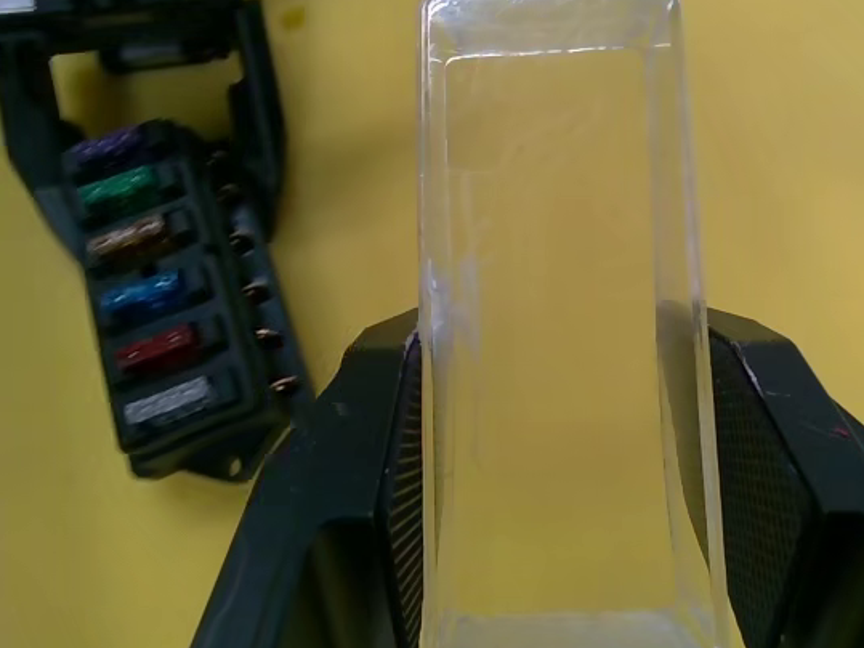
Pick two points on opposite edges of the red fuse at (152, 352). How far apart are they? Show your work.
True size ≈ 1.9 cm
Edge pixels: (118, 362), (197, 340)
Size in the image = √((197 - 118)² + (362 - 340)²) = 82 px
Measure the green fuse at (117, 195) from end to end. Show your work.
True size ≈ 2.0 cm
Edge pixels: (83, 207), (156, 183)
Size in the image = √((156 - 83)² + (207 - 183)²) = 77 px
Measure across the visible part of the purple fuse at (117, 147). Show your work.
True size ≈ 2.0 cm
Edge pixels: (75, 161), (143, 140)
Size in the image = √((143 - 75)² + (161 - 140)²) = 71 px
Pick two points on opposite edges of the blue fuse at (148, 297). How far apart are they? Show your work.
True size ≈ 2.1 cm
Edge pixels: (101, 313), (183, 287)
Size in the image = √((183 - 101)² + (313 - 287)²) = 86 px
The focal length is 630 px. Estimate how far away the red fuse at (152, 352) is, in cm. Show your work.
Depth = focal length · true size / size in the image = 630 · 1.9 / 82 = 14.6 cm
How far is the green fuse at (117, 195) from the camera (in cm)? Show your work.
Depth = focal length · true size / size in the image = 630 · 2.0 / 77 = 16.4 cm
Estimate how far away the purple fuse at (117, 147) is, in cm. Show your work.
Depth = focal length · true size / size in the image = 630 · 2.0 / 71 = 17.7 cm
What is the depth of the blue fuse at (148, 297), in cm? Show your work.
Depth = focal length · true size / size in the image = 630 · 2.1 / 86 = 15.4 cm
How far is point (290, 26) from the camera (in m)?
0.23
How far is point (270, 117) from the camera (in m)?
0.20
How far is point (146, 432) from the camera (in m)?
0.15
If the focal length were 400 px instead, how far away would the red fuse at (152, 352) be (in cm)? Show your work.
Depth = focal length · true size / size in the image = 400 · 1.9 / 82 = 9.3 cm
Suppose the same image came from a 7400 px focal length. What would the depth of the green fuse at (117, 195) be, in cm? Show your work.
Depth = focal length · true size / size in the image = 7400 · 2.0 / 77 = 192.2 cm
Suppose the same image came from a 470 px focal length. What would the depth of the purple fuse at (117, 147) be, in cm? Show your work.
Depth = focal length · true size / size in the image = 470 · 2.0 / 71 = 13.2 cm
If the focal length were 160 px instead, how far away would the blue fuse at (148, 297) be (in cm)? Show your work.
Depth = focal length · true size / size in the image = 160 · 2.1 / 86 = 3.9 cm
